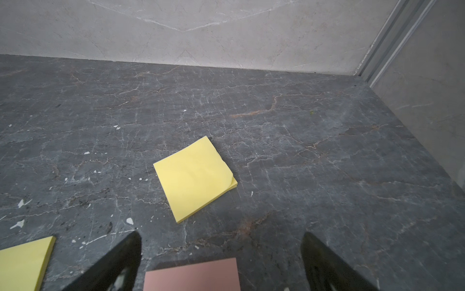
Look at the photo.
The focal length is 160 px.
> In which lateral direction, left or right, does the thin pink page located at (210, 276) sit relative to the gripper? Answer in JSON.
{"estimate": "left"}
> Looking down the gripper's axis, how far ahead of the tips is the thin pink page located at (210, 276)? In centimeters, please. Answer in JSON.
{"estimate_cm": 1.5}
